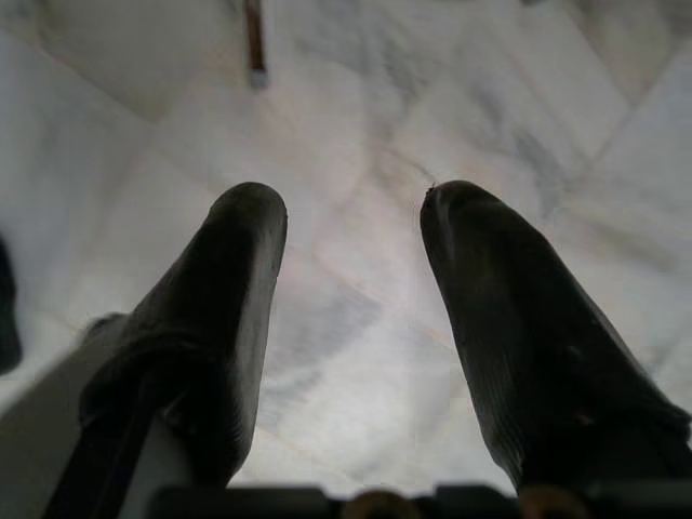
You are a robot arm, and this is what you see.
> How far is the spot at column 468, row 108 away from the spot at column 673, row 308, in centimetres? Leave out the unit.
53.9
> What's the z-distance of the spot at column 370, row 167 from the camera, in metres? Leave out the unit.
0.642
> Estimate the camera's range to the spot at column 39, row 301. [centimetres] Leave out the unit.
58.5
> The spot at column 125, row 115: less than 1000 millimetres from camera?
Yes
